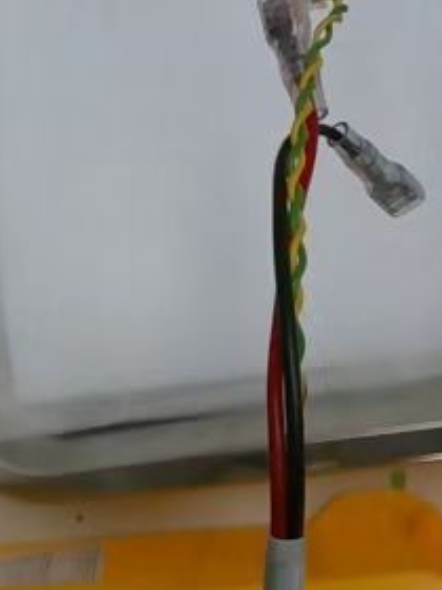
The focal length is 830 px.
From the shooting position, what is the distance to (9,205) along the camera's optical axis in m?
0.265

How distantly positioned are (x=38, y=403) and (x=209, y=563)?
75 mm

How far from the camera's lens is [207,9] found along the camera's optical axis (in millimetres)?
248

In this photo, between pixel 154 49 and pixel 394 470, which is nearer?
pixel 154 49

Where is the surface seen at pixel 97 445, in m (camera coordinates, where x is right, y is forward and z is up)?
(-0.038, 0.263, -0.047)

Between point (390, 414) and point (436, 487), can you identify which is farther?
point (436, 487)

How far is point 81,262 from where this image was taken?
0.875 feet

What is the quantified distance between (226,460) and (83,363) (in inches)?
2.26

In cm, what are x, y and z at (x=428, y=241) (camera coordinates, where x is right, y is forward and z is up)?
(6.5, 25.6, 1.7)

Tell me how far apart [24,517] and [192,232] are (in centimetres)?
11.8

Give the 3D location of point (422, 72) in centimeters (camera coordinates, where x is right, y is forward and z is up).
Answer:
(6.0, 24.6, 6.7)

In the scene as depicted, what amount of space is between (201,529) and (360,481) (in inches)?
2.28

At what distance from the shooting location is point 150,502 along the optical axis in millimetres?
289

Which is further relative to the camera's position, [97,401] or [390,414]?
[97,401]

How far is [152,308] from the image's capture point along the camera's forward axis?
0.878 ft

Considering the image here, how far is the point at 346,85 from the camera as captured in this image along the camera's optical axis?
24.9cm

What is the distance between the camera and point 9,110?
0.259m

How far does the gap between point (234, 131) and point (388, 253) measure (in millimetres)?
61

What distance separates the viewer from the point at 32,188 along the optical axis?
0.863 ft

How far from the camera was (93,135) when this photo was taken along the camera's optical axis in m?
0.258

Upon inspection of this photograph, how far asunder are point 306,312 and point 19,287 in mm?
91
